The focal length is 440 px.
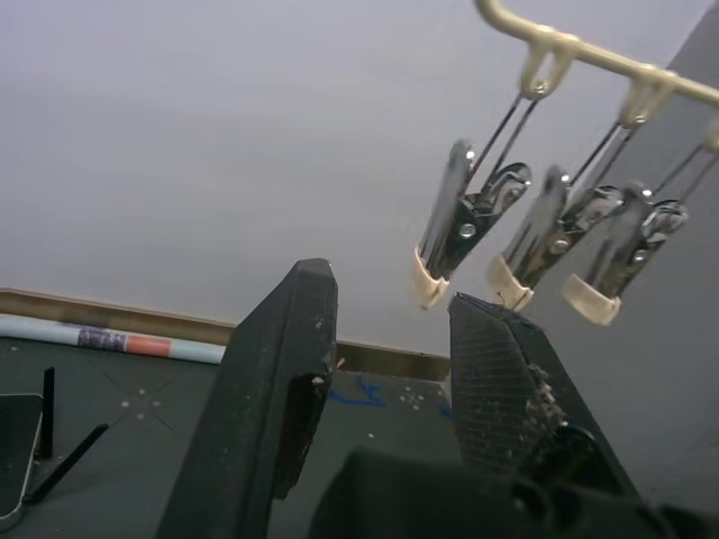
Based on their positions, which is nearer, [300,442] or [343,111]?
[300,442]

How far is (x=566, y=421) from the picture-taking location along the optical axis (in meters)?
0.062

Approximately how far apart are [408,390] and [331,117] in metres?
0.559

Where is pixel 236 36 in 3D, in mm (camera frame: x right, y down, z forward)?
(-169, -321, 596)

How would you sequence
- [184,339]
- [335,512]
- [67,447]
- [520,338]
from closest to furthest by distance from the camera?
[335,512] → [520,338] → [67,447] → [184,339]

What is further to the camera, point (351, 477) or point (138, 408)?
point (138, 408)

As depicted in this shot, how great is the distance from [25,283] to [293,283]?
2.916ft

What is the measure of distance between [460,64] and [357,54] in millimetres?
157

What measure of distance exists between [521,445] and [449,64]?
0.690m

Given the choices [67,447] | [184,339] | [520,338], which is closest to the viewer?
[520,338]

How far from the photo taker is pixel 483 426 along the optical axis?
7.7cm

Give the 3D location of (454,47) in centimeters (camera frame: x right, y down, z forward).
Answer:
(14.0, -33.0, 64.6)

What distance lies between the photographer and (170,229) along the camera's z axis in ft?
2.442

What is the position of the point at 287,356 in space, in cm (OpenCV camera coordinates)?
(-1.1, 1.3, 6.7)

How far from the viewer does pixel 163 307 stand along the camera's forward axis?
0.831 meters

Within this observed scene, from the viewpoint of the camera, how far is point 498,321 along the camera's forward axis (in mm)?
82

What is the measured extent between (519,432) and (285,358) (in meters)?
0.038

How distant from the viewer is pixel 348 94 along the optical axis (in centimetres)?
65.9

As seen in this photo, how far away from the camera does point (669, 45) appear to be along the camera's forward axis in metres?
0.696

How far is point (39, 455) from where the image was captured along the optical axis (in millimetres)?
559

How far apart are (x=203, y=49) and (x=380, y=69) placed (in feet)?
0.816

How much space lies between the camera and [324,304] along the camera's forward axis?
78mm

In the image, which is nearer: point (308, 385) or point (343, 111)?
point (308, 385)
